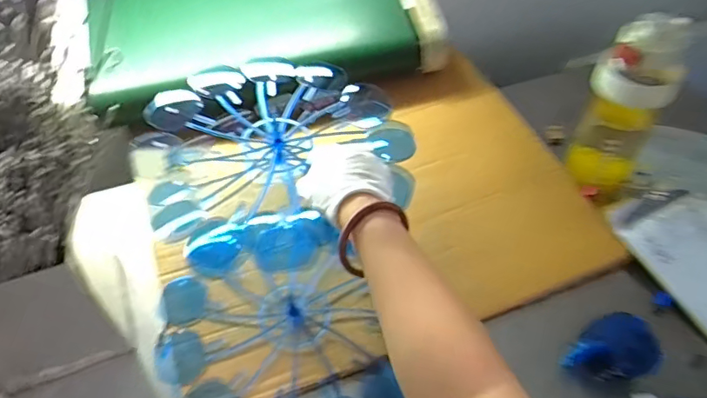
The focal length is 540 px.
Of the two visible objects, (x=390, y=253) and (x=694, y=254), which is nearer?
(x=390, y=253)

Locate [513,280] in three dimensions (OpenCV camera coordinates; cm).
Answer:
(20.3, 10.3, 69.5)

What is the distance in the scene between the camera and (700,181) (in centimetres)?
83.0

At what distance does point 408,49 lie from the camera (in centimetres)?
86.3

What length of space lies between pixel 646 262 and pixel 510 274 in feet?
0.593

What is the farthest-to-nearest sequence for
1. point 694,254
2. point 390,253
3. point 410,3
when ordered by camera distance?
point 410,3, point 694,254, point 390,253

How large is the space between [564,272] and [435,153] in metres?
0.250

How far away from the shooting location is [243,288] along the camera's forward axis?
70.5 centimetres

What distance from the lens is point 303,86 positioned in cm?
68.3

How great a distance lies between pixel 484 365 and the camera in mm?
376

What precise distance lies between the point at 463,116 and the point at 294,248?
1.147ft

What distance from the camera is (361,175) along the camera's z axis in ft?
1.798

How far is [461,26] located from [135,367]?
0.942 m

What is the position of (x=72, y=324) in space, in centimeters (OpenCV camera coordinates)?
(-33.5, 15.0, 63.8)

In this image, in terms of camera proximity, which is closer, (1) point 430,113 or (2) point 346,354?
(2) point 346,354

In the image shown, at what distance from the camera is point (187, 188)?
654mm

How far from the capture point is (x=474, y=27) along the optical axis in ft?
3.875

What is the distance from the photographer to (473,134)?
2.682ft

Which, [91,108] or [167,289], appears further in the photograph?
[91,108]

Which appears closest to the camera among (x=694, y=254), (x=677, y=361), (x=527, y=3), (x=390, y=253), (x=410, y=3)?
(x=390, y=253)

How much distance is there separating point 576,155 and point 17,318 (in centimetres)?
77.5

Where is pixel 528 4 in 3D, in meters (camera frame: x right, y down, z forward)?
(0.366, -0.408, 1.130)

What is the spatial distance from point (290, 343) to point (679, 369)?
0.464m
